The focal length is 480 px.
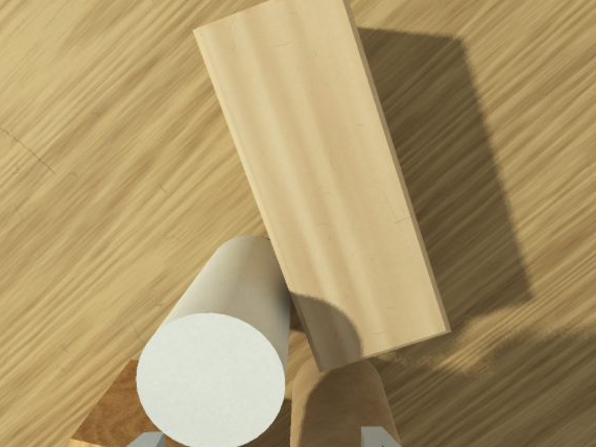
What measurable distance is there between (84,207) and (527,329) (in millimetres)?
144

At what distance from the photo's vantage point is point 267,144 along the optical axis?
97mm

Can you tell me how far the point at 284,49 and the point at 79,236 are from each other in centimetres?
9.3

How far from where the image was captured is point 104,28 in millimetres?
137

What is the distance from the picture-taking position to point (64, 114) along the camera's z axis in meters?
0.141

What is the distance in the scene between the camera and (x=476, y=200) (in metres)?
0.144

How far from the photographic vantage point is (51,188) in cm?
14.5

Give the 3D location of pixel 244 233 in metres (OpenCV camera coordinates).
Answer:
(-0.016, 0.003, 0.147)

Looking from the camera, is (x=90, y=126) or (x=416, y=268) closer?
(x=416, y=268)

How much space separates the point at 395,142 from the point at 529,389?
9.2cm

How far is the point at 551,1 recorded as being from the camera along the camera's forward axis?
13.4cm

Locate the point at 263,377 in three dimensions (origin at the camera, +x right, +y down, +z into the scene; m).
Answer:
(-0.006, 0.028, 0.086)

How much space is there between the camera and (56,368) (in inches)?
6.17

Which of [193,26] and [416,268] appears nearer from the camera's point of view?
[416,268]

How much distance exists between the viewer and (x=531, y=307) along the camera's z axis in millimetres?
151

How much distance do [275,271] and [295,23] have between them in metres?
0.060
